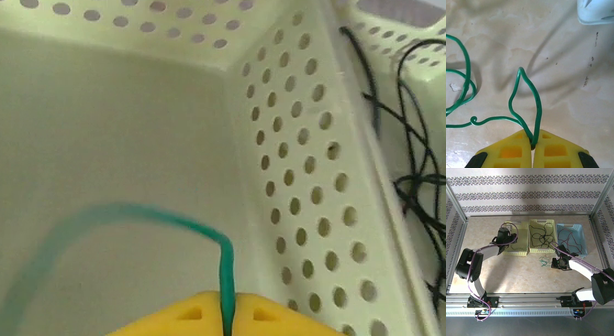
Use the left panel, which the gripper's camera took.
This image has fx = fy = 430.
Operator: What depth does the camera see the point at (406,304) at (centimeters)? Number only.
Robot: 15.5
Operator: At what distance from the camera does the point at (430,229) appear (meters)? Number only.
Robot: 0.295
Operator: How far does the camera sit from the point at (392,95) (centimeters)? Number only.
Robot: 34.2
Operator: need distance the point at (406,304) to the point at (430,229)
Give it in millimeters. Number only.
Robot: 160
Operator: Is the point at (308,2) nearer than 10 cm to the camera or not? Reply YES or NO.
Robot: NO
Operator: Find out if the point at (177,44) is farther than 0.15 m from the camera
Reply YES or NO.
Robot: YES
